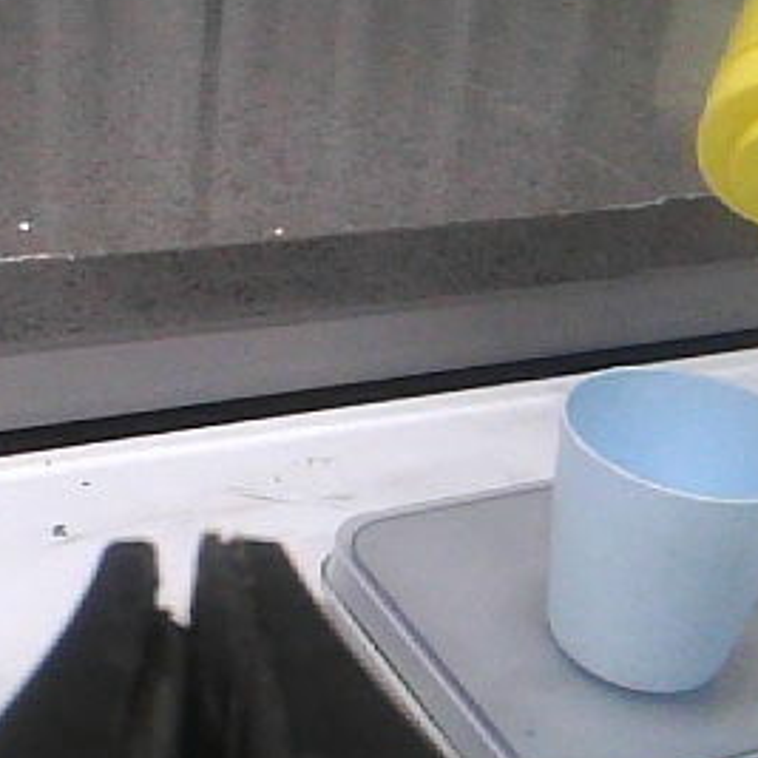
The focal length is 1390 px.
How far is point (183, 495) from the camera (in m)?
0.590
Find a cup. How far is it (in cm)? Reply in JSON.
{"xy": [657, 577], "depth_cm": 41.1}
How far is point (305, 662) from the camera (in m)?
0.094
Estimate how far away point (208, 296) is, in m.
0.604
